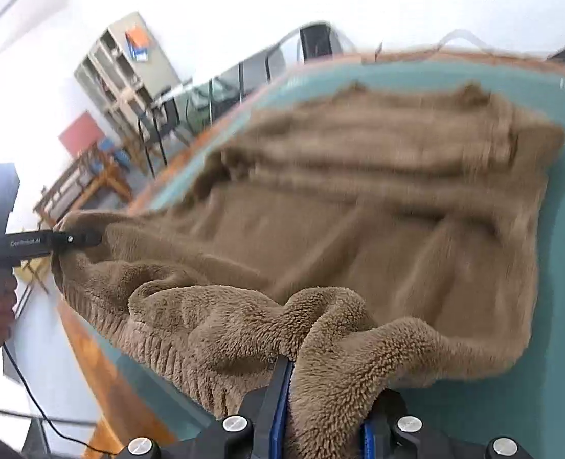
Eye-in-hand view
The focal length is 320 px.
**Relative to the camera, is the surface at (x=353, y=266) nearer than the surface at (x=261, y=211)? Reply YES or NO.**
YES

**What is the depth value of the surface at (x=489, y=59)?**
approximately 52.5 cm

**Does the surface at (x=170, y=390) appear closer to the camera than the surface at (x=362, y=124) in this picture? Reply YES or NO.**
YES

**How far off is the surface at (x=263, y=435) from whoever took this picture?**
approximately 6.7 cm

